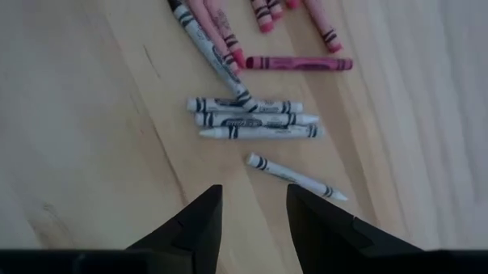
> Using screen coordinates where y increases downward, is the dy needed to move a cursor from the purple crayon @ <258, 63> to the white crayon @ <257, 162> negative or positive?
positive
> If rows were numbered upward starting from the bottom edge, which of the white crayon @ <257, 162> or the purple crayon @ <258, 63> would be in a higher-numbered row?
the purple crayon
